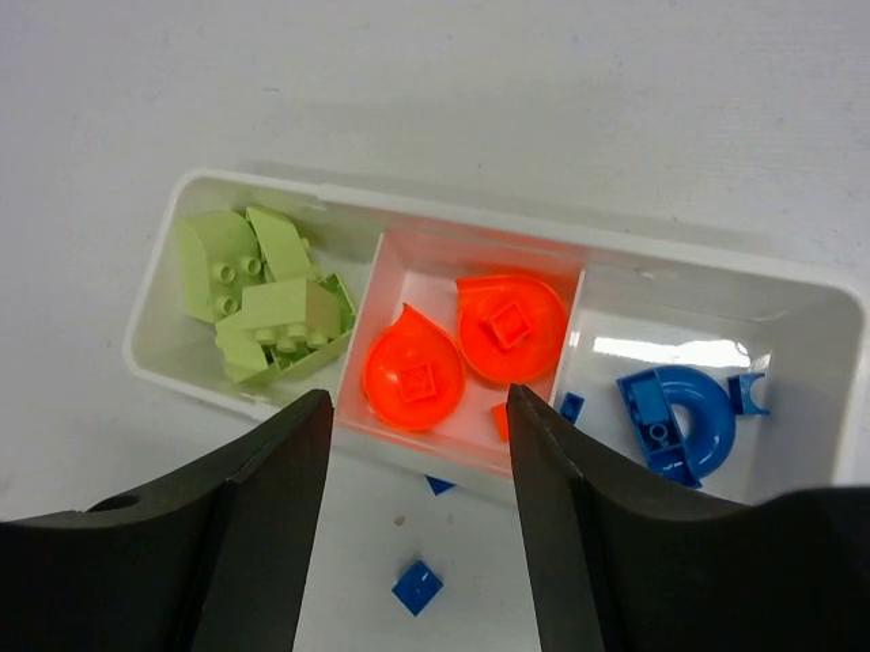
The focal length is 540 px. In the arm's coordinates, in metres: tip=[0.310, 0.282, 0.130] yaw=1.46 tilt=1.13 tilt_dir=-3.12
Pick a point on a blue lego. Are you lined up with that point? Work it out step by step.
Blue lego: pixel (418, 584)
Where the gripper would land if it went straight down: (488, 422)
Error right in the picture ≈ -0.034 m
Error up in the picture ≈ -0.070 m
Picture right, in the arm's axes = (cos(yaw), sin(yaw)) = (cos(1.46), sin(1.46)) = (0.111, 0.994)
Picture up, in the arm's axes = (-sin(yaw), cos(yaw)) = (-0.994, 0.111)
Move = error right * picture right + error up * picture up = -0.034 * (0.111, 0.994) + (-0.070) * (-0.994, 0.111) = (0.066, -0.042) m
Target = tip + move = (0.310, 0.282) + (0.066, -0.042) = (0.376, 0.240) m
Distance to move = sqrt(0.066^2 + (-0.042)^2) = 0.078 m
Lined up (within 0.02 m)? 0.078 >= 0.02, so no
